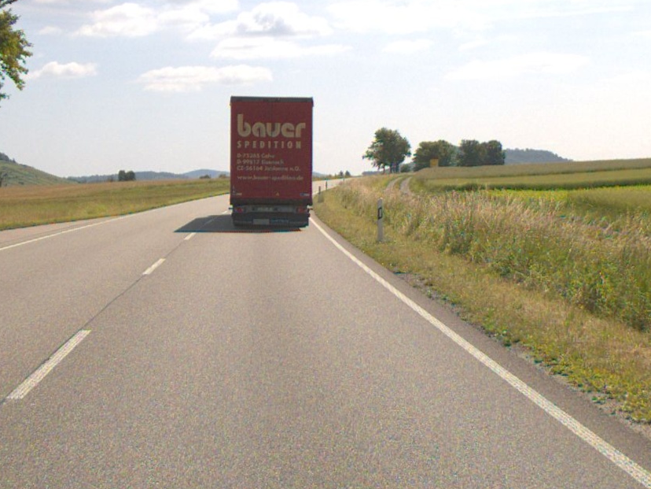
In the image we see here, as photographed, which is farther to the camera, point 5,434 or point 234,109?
point 234,109

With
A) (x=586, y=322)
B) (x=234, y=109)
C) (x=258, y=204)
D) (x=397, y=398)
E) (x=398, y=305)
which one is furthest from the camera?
(x=258, y=204)

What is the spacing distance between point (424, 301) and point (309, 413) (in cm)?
827

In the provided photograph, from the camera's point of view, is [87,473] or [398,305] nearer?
[87,473]

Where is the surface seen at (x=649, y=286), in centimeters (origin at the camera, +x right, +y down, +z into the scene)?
(370, 45, 1473)

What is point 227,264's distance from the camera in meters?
23.2

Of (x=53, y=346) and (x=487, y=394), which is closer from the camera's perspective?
(x=487, y=394)

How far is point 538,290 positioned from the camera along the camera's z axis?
1891 cm

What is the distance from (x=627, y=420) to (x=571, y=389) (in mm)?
1175

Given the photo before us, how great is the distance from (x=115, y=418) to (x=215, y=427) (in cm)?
68

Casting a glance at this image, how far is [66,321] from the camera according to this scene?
13816mm

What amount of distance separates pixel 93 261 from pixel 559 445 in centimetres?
1814

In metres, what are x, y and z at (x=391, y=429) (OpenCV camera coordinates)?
(0.41, 1.09, 8.00)

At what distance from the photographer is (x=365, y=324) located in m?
13.9

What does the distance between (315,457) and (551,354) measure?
498 cm

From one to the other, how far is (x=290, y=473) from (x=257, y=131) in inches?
1255

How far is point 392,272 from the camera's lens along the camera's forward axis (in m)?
21.9

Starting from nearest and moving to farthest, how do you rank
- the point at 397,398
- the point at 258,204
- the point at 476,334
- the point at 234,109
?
the point at 397,398 → the point at 476,334 → the point at 234,109 → the point at 258,204

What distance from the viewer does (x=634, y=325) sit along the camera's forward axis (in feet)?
47.6

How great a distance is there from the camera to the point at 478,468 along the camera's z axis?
23.1ft

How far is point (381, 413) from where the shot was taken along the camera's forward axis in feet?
28.3

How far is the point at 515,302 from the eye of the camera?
52.8 ft

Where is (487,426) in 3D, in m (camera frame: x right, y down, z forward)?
(1.04, 1.11, 8.28)
